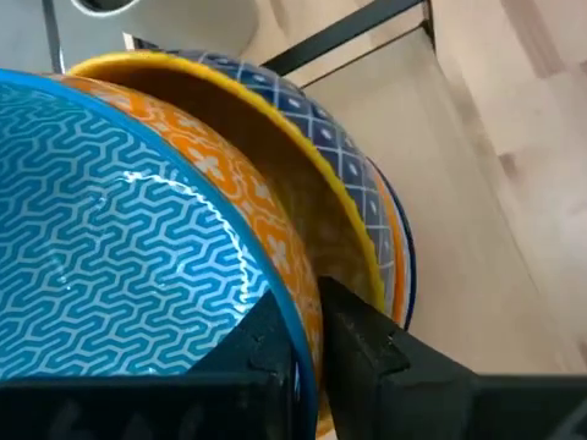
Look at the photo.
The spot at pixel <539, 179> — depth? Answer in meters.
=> Depth: 0.304 meters.
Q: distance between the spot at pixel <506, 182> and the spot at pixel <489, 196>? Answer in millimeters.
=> About 151 millimeters.
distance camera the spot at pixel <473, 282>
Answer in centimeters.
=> About 18.2 centimeters.
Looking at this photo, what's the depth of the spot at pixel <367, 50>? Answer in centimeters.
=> The depth is 19.2 centimeters.
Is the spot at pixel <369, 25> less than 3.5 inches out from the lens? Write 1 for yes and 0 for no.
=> 0
